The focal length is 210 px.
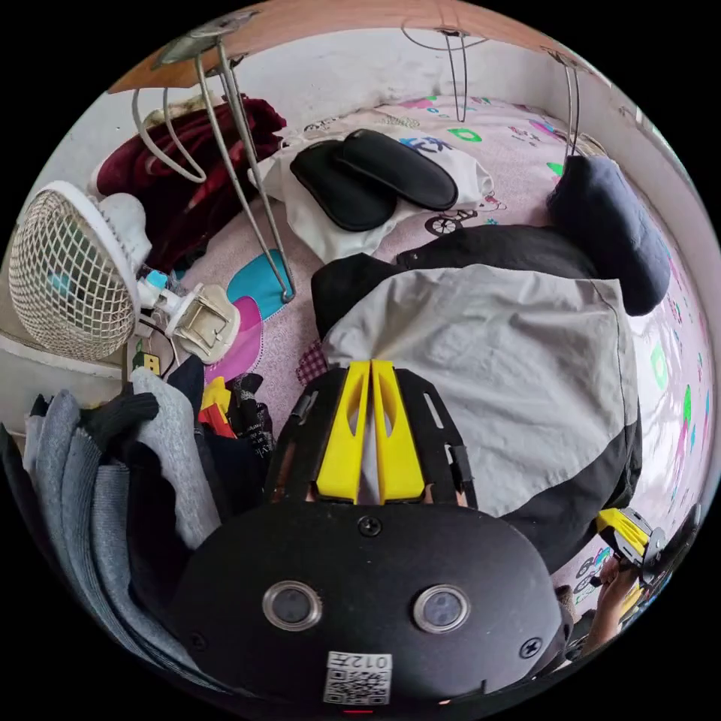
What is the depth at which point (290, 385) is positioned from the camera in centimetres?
30.4

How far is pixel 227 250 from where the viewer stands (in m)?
0.410

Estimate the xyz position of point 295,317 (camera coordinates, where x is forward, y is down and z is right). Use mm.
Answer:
(322, -82, -109)

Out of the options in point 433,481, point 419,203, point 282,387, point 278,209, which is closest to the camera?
point 433,481

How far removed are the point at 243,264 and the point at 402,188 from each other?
0.353 meters

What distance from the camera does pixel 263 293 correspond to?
34.9cm

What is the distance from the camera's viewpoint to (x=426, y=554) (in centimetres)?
4.0

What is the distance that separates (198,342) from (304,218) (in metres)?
0.298

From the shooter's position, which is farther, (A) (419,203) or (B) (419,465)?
(A) (419,203)

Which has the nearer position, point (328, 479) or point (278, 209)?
point (328, 479)

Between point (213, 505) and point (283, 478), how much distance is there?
0.185m

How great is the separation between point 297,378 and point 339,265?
6.66 inches

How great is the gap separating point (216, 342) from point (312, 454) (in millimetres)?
376

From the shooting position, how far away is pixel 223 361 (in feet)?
1.095

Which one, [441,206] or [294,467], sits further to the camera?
[441,206]

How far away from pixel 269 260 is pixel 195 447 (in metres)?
0.271

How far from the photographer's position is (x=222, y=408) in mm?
284

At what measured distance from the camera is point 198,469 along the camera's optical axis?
161 millimetres

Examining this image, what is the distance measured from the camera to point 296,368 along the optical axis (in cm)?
30.7

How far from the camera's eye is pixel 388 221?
0.829 ft

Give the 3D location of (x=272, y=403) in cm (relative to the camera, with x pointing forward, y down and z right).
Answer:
(30.5, 5.4, -14.1)

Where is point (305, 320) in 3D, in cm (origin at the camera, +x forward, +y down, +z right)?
(31.7, -7.5, -9.1)

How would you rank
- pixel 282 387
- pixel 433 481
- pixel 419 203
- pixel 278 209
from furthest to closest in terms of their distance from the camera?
pixel 278 209, pixel 282 387, pixel 419 203, pixel 433 481
